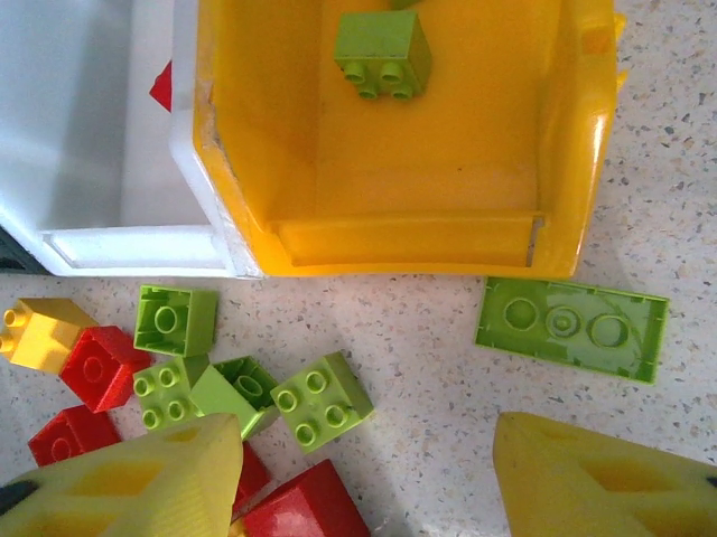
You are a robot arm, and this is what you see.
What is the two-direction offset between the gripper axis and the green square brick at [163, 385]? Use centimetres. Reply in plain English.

The sideways and vertical offset from the gripper's axis to the green square brick at [163, 385] is 9.5 cm left and 6.7 cm down.

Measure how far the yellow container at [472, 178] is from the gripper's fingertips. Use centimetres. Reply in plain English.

Measured from the fingertips, the yellow container at [472, 178] is 12.9 cm away.

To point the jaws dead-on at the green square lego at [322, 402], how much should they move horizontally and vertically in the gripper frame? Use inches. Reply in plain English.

To center the green square lego at [322, 402] on the tool axis, the gripper moves 0.7 in left and 2.3 in down.

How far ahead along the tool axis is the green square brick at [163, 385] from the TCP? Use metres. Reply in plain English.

Measured along the approach axis, the fingertips are short of the green square brick at [163, 385] by 0.093 m.

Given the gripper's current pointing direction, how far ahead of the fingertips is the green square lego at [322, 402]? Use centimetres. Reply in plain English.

To be level with the green square lego at [322, 402], the gripper must still advance 7.4 cm.

